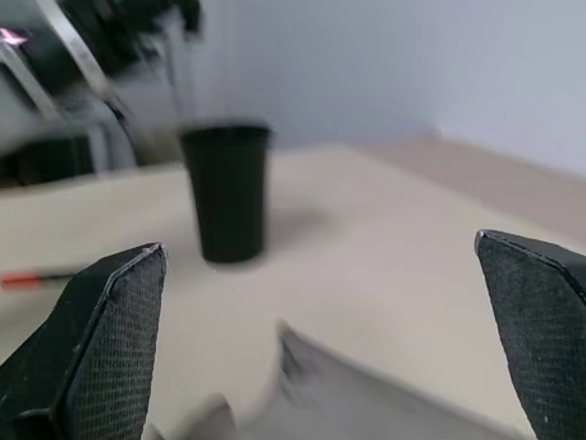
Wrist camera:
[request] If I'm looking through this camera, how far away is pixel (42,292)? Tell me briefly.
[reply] The distance between the lens and pixel (42,292) is 38.9 centimeters.
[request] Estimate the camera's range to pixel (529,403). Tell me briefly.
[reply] Pixel (529,403) lies at roughly 8.4 centimeters from the camera.
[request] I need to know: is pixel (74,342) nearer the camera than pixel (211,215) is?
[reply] yes
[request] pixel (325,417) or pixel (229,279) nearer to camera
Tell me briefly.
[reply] Between pixel (229,279) and pixel (325,417), the nearer to the camera turns out to be pixel (325,417).
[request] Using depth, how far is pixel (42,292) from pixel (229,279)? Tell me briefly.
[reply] Between pixel (42,292) and pixel (229,279), the distance is 14.9 centimeters.
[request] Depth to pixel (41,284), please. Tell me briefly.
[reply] Pixel (41,284) appears at a camera distance of 40.0 centimeters.
